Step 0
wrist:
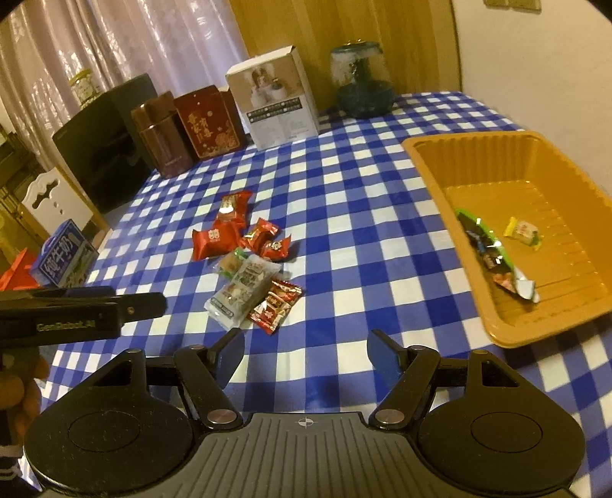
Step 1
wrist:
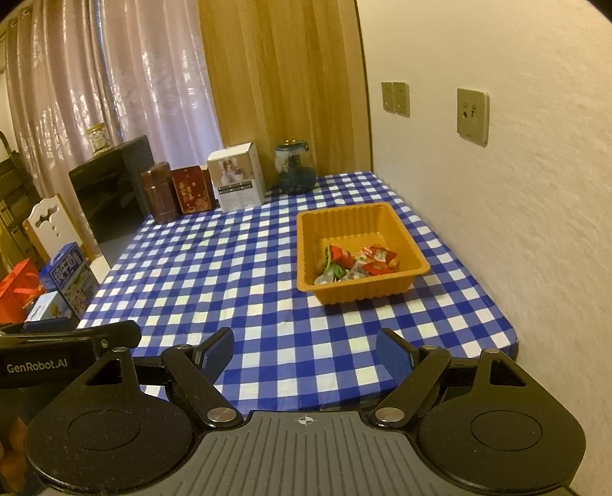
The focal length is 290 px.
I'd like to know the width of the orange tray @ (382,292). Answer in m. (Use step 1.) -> roughly 0.217m
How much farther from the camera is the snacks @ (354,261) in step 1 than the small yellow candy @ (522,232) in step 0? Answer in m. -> 0.321m
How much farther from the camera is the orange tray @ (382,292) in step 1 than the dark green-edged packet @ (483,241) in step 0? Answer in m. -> 0.241m
